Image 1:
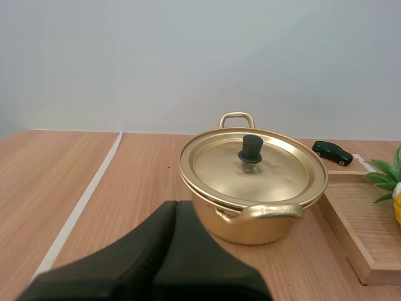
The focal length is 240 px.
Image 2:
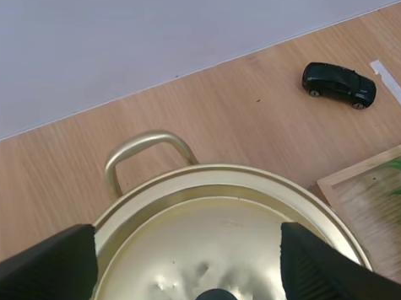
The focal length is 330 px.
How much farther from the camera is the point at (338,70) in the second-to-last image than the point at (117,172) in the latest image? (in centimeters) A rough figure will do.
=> 15 centimeters.
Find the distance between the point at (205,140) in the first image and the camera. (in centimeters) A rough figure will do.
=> Approximately 33 centimeters.
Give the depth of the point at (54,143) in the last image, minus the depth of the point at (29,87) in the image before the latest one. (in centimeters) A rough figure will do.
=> -15 centimeters.
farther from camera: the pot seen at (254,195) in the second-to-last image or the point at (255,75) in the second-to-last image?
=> The point at (255,75) in the second-to-last image.
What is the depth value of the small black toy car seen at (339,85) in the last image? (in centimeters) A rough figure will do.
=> Approximately 28 centimeters.
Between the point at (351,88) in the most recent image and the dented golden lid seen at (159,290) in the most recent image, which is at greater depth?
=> The point at (351,88) in the most recent image.
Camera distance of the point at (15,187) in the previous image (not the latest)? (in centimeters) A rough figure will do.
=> Approximately 34 centimeters.
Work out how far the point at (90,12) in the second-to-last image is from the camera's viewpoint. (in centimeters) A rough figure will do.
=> Approximately 38 centimeters.
